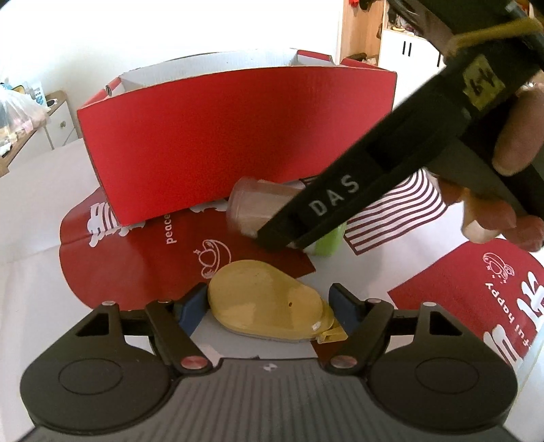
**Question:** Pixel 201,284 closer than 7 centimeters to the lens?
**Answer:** no

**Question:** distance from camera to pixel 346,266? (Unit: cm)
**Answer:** Depth: 18.1 centimeters.

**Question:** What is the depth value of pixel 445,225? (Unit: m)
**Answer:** The depth is 0.210 meters.

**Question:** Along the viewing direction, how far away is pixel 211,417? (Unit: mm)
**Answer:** Estimated at 40 millimeters.

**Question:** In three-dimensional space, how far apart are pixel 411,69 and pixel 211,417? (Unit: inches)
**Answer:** Best guess: 100.7 inches.

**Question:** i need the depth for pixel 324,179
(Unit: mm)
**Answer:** Approximately 81 millimeters.

